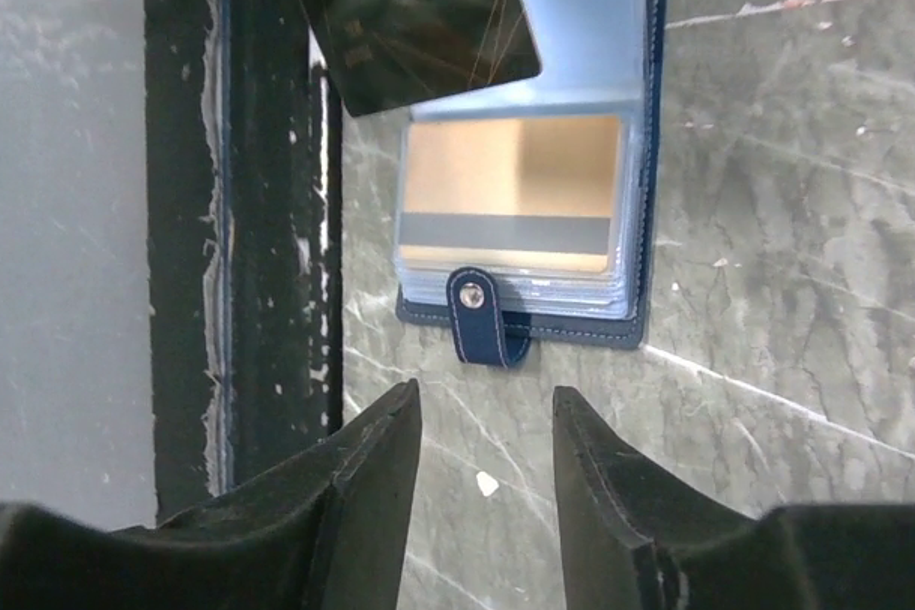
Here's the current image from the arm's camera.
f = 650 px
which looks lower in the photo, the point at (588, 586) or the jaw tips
the point at (588, 586)
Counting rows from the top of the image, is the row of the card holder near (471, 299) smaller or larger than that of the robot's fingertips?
smaller
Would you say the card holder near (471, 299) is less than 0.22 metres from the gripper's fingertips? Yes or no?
yes
